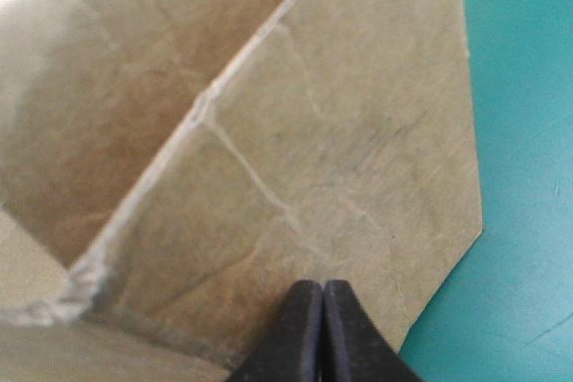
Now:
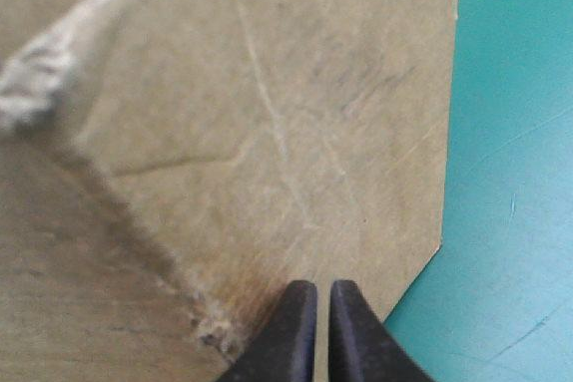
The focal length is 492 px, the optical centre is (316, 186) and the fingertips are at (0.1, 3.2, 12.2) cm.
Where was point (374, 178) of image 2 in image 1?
[399, 203]
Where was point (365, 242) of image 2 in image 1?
[397, 253]
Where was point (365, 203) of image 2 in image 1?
[392, 225]
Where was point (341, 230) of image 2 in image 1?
[369, 253]
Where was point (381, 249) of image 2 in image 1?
[415, 253]
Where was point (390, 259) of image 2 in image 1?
[427, 257]
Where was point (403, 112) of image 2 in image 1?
[421, 146]
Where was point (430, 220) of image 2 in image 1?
[468, 214]
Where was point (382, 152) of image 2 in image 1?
[404, 182]
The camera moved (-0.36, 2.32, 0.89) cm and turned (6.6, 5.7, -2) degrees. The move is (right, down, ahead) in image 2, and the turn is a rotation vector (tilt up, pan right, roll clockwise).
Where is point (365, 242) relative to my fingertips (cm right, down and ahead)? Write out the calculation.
Match in image 1: (397, 253)
Lens distortion: small
Corrected for the turn = (397, 253) rotated by (-6.6, -5.7, 2) degrees = (345, 313)
Shift in y = 313 - 242 = 71 px
Pixels from centre = 313 - 186 = 127 px
Depth = (focal length · move down - pixels from centre · move ahead) / shift = (492 · 2.32 - 127 · 0.89) / 71 = (1141.44 - 113.03) / 71 = 1028.41 / 71 = 14.5 cm
Right of the camera = (x - centre x) · depth / focal length = (365 - 316) · 14.5 / 492 = 1.4 cm
Down from the camera = (y - centre y) · depth / focal length = (242 - 186) · 14.5 / 492 = 1.7 cm
From the fingertips = (right, down, depth) - fingertips = (1.4, 1.7, 14.5) - (0.1, 3.2, 12.2) = (1.3, -1.5, 2.3) cm
Between the fingers? no
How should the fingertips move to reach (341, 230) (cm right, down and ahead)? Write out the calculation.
Match in image 1: (369, 253)
Lens distortion: small
Corrected for the turn = (369, 253) rotated by (-6.6, -5.7, 2) degrees = (317, 312)
Shift in y = 312 - 230 = 82 px
Pixels from centre = 312 - 186 = 126 px
Depth = (focal length · move down - pixels from centre · move ahead) / shift = (492 · 2.32 - 126 · 0.89) / 82 = (1141.44 - 112.14) / 82 = 1029.3 / 82 = 12.6 cm
Right of the camera = (x - centre x) · depth / focal length = (341 - 316) · 12.6 / 492 = 0.6 cm
Down from the camera = (y - centre y) · depth / focal length = (230 - 186) · 12.6 / 492 = 1.1 cm
From the fingertips = (right, down, depth) - fingertips = (0.6, 1.1, 12.6) - (0.1, 3.2, 12.2) = (0.5, -2.1, 0.4) cm
Between the fingers? no
